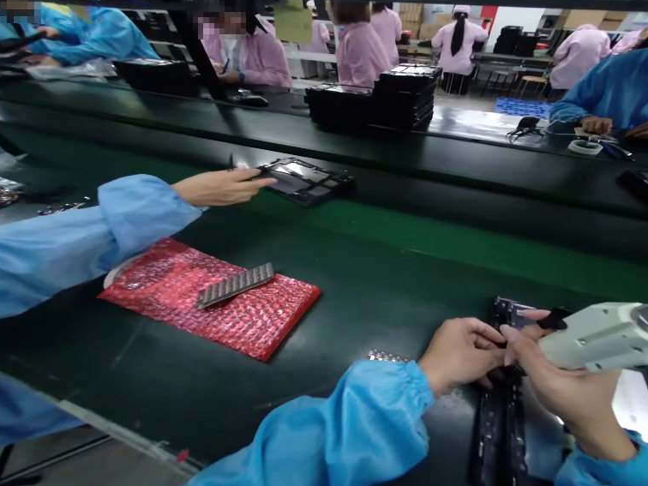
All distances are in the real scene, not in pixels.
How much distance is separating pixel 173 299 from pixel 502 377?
453mm

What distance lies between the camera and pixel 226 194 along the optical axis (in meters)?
0.487

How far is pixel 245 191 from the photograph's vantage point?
1.627ft

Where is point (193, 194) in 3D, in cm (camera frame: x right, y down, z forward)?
(-19.8, -10.7, 47.9)

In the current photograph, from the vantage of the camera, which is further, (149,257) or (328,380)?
(149,257)

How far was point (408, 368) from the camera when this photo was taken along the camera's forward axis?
0.268 metres

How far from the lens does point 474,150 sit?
86.1cm

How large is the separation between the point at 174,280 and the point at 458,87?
166.66 inches

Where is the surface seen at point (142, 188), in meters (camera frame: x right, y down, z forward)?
(-0.236, -0.103, 0.426)

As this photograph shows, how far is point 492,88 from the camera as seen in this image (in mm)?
2858

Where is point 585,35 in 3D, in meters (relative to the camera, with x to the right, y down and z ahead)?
(2.338, -2.529, 1.652)

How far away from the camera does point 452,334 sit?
0.283 meters

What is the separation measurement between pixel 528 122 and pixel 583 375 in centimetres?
107.8

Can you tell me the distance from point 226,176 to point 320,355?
0.378m

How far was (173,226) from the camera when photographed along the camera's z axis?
45.9 cm

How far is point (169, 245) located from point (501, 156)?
3.238 ft

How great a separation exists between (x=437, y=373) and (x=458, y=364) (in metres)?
0.024

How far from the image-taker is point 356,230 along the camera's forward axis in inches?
20.08

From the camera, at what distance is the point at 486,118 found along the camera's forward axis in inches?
33.60
